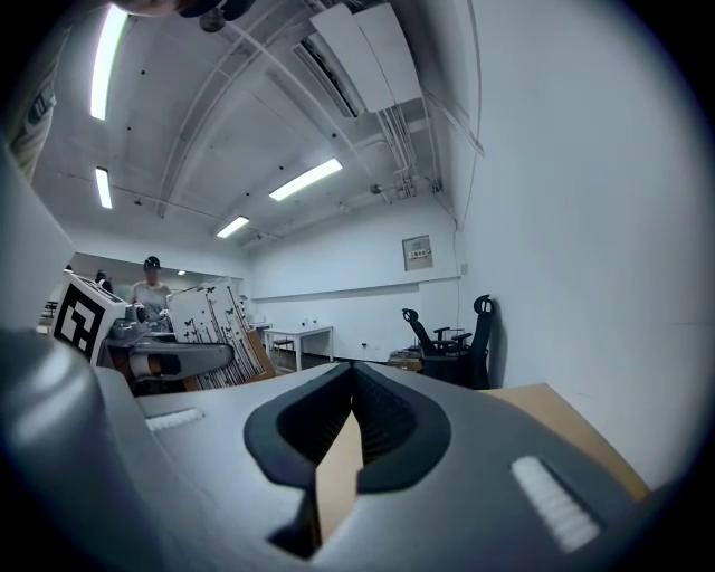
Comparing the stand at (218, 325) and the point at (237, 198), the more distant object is the point at (237, 198).
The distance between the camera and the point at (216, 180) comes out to 7 ft.
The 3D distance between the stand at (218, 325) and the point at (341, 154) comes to 8 ft.
